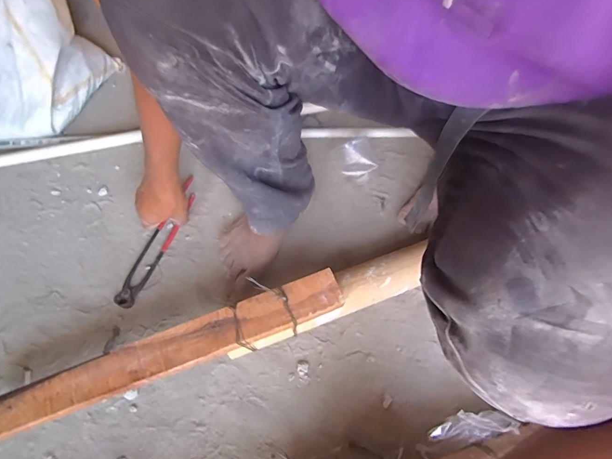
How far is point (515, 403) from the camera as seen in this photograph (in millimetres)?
242

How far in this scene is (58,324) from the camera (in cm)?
56.8

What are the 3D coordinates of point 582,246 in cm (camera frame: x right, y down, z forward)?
(15.9, 1.1, 23.1)

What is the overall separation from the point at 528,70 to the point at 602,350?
0.186 meters

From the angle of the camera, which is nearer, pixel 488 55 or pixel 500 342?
pixel 500 342

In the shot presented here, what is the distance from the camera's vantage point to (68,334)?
560mm

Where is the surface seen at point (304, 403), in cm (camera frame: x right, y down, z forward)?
(-0.4, 25.6, 53.3)

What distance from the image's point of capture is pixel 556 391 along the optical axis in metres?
0.218

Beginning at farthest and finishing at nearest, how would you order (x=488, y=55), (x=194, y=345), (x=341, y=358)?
1. (x=341, y=358)
2. (x=194, y=345)
3. (x=488, y=55)

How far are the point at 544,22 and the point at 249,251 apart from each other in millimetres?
475

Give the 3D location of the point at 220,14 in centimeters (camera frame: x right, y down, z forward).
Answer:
(-5.0, -12.5, 22.0)

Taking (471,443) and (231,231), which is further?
(231,231)

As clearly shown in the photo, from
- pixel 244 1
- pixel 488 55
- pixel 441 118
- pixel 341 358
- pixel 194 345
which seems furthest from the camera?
pixel 341 358

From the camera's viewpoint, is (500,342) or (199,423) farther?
(199,423)

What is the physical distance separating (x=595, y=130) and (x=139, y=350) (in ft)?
1.712

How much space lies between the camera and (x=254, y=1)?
0.226m

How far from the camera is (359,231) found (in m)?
0.664

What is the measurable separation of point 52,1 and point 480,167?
2.691ft

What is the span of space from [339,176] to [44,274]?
21.68 inches

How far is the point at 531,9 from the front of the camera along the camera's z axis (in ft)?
0.645

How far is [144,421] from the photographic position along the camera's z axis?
1.679ft

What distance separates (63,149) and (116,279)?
11.62 inches

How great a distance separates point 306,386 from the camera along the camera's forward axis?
1.784ft
